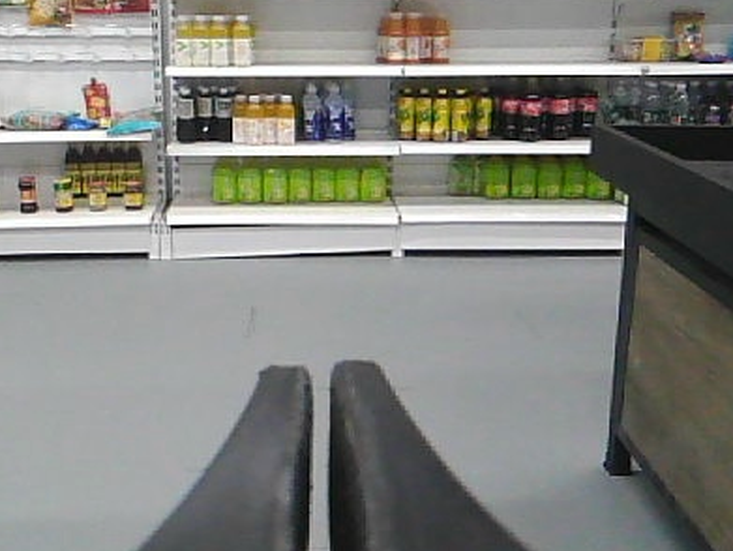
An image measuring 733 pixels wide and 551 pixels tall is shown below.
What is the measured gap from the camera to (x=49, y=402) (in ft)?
7.562

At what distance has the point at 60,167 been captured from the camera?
141.31 inches

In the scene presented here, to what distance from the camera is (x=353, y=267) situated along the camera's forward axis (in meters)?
3.377

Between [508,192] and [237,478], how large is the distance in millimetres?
3655

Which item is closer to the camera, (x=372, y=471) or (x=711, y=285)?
(x=372, y=471)

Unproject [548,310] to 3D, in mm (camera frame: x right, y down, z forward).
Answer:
(571, 107, 3002)

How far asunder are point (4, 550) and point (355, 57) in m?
2.410

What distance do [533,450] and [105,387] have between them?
1.076 metres

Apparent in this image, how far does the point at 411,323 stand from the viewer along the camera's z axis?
2.853m

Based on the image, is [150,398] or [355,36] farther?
[355,36]

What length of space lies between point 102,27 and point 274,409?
366.5cm

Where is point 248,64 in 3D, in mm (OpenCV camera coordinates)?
(-433, -771, 3326)

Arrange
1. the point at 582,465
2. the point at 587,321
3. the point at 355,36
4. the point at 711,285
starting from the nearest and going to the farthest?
1. the point at 711,285
2. the point at 582,465
3. the point at 587,321
4. the point at 355,36

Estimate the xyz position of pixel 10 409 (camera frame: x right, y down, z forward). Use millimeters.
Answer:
(-867, 326, 2256)

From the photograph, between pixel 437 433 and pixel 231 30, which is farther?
pixel 231 30

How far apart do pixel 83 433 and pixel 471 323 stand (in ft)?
4.013

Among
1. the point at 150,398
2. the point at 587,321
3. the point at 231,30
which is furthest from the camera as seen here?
the point at 231,30

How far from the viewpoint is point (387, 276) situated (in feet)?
10.733

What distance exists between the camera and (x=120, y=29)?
349.7cm

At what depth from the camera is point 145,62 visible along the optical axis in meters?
3.555

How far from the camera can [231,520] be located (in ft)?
0.268

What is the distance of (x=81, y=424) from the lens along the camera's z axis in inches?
86.30

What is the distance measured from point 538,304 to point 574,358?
42.6 centimetres
